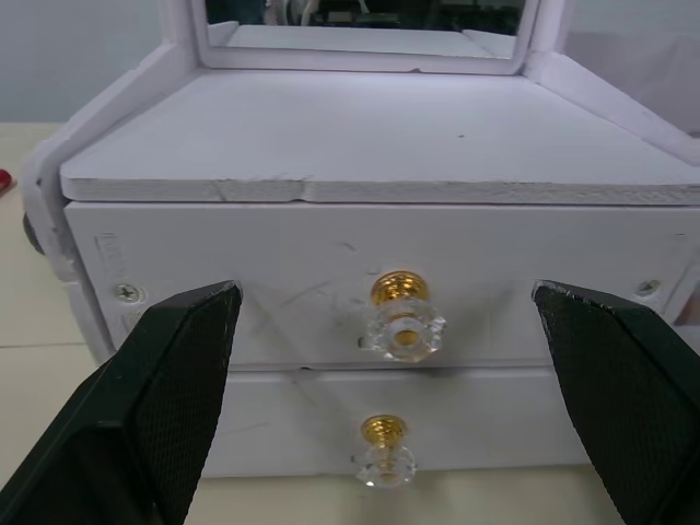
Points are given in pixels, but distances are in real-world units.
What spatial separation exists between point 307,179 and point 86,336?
0.235ft

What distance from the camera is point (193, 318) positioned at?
7.3cm

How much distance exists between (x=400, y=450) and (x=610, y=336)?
0.254 feet

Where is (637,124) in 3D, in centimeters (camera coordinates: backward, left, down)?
(-13.6, -9.2, -4.3)

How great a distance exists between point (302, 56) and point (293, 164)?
0.113 m

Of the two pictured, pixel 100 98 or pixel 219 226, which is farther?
pixel 100 98

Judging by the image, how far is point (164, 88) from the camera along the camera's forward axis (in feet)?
0.515

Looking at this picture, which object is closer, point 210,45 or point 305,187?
point 305,187

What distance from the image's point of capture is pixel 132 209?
0.302ft

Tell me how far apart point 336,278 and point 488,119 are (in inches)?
2.87

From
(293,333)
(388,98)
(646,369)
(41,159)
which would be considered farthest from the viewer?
(388,98)

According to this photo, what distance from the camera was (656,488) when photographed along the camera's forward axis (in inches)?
2.42

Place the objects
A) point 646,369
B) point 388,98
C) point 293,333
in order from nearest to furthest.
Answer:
1. point 646,369
2. point 293,333
3. point 388,98

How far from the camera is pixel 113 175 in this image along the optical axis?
3.58 inches

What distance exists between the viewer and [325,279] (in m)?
0.102

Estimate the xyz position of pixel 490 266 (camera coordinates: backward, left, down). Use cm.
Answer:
(-10.2, -3.3, 0.2)

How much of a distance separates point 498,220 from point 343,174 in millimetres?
36

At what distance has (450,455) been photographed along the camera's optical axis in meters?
0.148

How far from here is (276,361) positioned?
116 mm

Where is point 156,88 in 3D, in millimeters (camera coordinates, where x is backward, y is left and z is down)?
(-151, 69, -61)

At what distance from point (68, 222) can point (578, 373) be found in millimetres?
111

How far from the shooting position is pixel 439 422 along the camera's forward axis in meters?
0.136

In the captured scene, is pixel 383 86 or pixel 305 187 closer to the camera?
pixel 305 187
